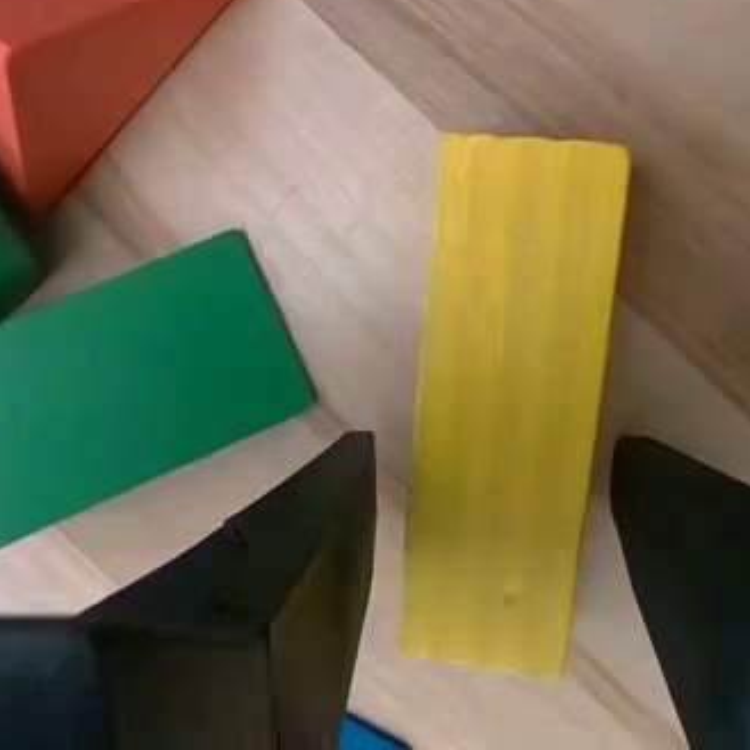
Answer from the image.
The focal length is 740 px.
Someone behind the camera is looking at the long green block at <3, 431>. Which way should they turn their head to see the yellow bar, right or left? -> right
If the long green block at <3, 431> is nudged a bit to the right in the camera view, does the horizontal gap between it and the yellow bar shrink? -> yes
